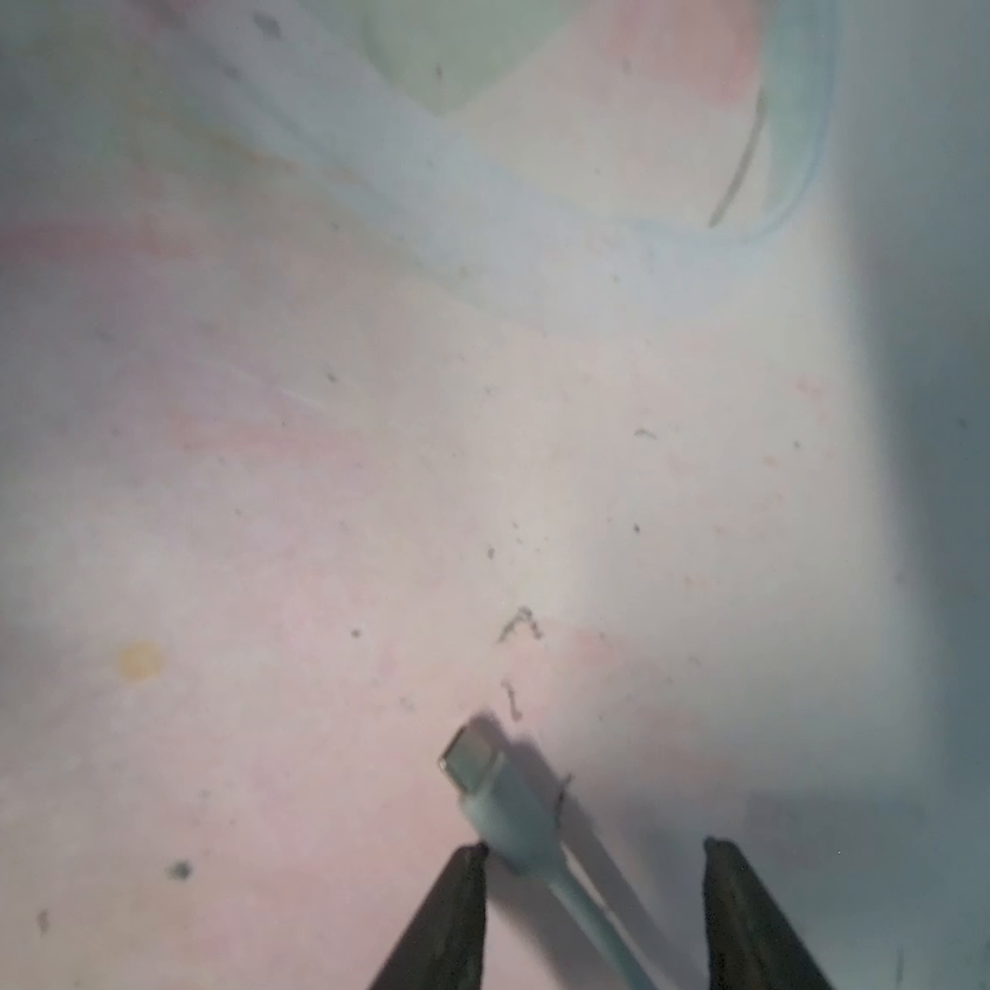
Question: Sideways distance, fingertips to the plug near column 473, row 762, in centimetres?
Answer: 1.8 cm to the left

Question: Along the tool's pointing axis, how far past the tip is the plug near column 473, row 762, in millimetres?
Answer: 9 mm

